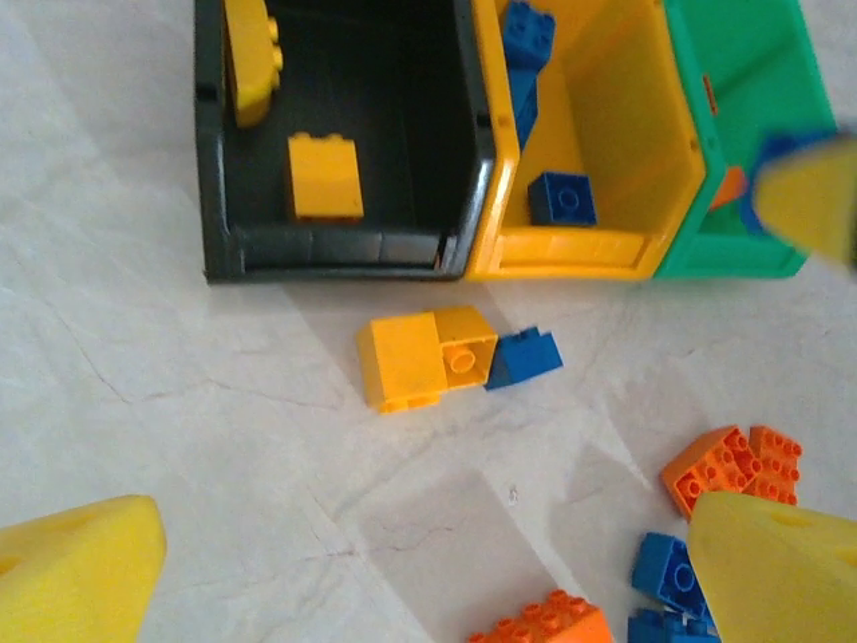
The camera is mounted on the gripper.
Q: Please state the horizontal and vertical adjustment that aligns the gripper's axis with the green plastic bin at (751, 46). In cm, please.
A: right: 22.4 and up: 8.6
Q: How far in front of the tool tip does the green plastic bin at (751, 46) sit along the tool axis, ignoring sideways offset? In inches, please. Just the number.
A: 13.0
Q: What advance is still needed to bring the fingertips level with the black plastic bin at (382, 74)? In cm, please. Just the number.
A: 27.1
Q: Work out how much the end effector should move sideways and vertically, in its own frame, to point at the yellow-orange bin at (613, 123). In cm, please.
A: right: 11.6 and up: 4.2
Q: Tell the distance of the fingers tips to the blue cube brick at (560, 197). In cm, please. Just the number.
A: 24.7
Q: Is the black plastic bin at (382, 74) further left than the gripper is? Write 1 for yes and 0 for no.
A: 1
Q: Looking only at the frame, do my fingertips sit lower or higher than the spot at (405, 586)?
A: higher
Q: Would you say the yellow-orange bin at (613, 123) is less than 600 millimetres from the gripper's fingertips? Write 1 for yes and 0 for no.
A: 1
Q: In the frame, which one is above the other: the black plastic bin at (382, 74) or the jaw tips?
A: the black plastic bin at (382, 74)
